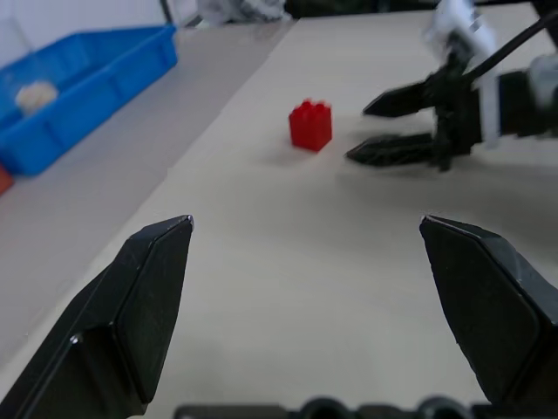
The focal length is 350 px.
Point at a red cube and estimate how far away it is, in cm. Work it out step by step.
Pixel: (310, 126)
Edge pixels: (310, 100), (310, 151)
Size in pixels = 151 - 100 = 51 px
Real size: about 4.8 cm
Depth = focal length * real size / size in pixels = 350 * 4.8 / 51 = 32.9 cm
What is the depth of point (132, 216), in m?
0.317
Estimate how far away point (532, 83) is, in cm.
24.0
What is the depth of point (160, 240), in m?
0.078
